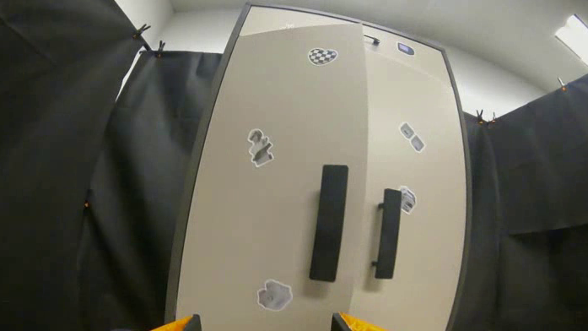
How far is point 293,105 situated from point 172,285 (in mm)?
331

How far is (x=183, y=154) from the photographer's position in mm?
961

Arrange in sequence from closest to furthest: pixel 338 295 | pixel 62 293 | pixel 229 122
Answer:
pixel 338 295 < pixel 229 122 < pixel 62 293

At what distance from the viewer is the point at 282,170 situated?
333mm

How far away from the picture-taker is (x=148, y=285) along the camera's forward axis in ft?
2.40

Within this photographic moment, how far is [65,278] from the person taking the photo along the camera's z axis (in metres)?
0.58

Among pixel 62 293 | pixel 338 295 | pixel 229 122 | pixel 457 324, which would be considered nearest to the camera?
pixel 338 295

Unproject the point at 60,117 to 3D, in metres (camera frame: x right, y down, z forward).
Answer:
(-0.760, -0.217, 0.633)

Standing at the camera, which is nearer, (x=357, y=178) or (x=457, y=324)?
(x=357, y=178)

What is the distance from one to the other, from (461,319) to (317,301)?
1076 millimetres

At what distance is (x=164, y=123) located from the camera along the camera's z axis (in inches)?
38.69

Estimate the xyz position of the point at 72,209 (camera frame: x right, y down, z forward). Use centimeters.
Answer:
(-74.7, 14.1, 67.9)

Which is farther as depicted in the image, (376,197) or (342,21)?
(342,21)

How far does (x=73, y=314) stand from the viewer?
0.56 meters

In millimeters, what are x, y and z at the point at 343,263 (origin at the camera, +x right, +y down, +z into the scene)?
(55, 118, 268)

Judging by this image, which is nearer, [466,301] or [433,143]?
[433,143]

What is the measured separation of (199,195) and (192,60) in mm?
1069

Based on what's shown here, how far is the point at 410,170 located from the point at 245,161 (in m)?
0.24

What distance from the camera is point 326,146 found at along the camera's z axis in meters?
0.33

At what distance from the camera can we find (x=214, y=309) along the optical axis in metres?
0.28

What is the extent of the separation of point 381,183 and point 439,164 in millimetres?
136

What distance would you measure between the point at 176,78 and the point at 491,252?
65.65 inches

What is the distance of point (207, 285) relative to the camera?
30.0cm
